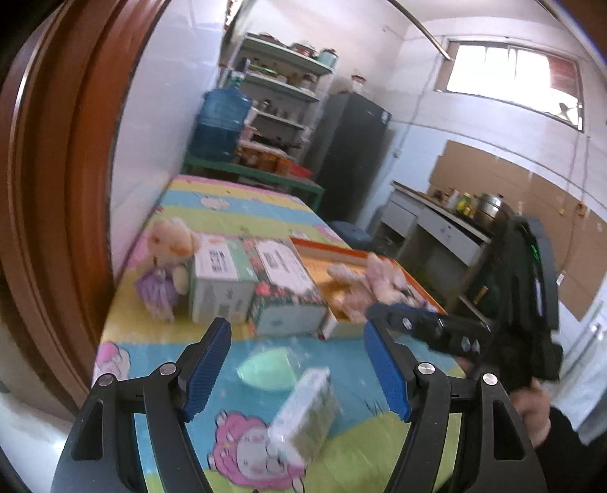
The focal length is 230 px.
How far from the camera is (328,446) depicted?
0.162 metres

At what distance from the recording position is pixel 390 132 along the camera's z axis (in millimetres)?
2331

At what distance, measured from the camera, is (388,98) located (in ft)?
7.624

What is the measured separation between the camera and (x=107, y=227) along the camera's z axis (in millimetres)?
210

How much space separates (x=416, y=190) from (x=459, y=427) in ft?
7.397

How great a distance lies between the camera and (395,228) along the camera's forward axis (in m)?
1.595

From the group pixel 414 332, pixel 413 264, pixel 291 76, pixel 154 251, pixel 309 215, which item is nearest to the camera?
pixel 414 332

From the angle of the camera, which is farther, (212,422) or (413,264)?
(413,264)

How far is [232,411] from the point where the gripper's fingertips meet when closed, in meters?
0.119

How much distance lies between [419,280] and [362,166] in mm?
1521

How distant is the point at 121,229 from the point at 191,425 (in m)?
0.276

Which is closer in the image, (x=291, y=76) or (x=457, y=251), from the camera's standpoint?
(x=457, y=251)

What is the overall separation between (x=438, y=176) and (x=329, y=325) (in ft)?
6.943

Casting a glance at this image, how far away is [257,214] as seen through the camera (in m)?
0.613

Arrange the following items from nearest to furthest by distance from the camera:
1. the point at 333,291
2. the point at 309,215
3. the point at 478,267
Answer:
the point at 333,291 → the point at 309,215 → the point at 478,267

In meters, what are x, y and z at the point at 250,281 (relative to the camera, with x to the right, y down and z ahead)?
(-0.050, 0.023, 0.239)

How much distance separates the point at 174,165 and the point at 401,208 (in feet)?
4.779

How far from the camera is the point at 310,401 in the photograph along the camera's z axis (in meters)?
0.151

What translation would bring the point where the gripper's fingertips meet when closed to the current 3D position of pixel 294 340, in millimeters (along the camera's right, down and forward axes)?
(-5, 63, 143)

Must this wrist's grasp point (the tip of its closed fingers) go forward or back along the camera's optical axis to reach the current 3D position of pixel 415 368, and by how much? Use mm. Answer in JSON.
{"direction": "back", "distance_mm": 57}

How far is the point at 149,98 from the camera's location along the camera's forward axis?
21.8cm

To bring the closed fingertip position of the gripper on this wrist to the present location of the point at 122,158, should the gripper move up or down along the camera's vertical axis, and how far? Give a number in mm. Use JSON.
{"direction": "up", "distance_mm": 160}

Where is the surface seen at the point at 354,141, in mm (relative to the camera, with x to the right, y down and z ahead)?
(580, -1242, 2194)

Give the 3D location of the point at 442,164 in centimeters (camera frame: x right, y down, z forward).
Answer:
(131.6, -88.4, 173.8)

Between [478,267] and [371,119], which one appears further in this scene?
[371,119]

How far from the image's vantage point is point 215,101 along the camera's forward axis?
0.935 metres
